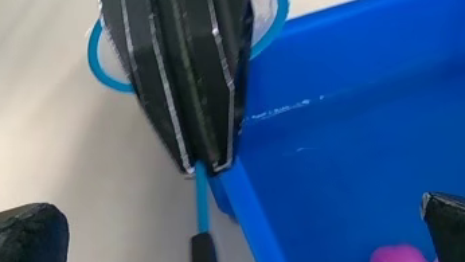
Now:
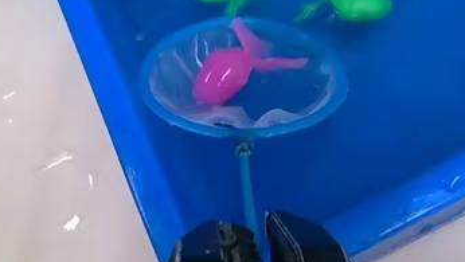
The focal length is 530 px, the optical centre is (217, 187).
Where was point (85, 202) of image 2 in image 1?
out of view
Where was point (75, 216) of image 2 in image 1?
out of view
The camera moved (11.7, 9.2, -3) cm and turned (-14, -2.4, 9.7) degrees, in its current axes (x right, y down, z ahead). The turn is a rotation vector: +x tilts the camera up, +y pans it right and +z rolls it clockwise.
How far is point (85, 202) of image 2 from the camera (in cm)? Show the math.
In image 1: out of view, so can't triangulate
Depth ≈ 23.8 cm
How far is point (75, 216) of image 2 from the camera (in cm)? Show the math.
In image 1: out of view, so can't triangulate
Depth ≈ 23.8 cm
